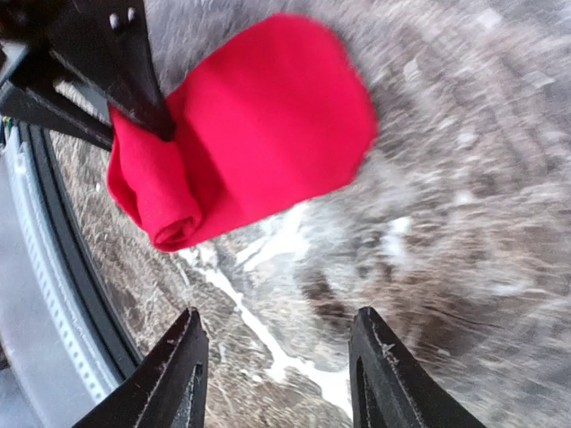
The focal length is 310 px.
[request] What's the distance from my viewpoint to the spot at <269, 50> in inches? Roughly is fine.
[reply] The depth is 5 inches.
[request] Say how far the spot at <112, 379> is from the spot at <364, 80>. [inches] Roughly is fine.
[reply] Somewhere around 10 inches.
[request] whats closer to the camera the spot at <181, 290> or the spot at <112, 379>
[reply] The spot at <181, 290> is in front.
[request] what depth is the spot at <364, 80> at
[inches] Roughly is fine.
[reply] About 4 inches from the camera.
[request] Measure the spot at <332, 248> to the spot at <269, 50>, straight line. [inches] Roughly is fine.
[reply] Close to 3 inches.
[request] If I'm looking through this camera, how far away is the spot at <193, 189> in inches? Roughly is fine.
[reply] It's 5 inches away.
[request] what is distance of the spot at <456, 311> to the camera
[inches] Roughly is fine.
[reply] It's 4 inches away.
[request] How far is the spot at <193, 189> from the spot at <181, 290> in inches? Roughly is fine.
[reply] They're about 2 inches apart.
